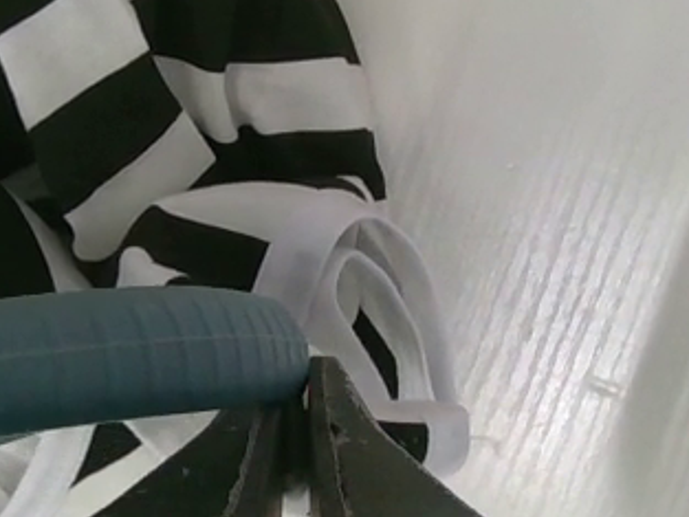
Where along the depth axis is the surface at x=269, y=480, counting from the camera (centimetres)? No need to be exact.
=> 10
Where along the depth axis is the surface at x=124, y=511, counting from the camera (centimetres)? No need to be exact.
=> 8
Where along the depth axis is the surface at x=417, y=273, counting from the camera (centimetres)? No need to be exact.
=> 22
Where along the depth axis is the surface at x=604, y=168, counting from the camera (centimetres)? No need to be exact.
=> 26
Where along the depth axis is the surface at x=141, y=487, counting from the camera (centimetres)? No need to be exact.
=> 9
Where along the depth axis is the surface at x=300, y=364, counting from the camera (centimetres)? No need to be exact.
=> 12
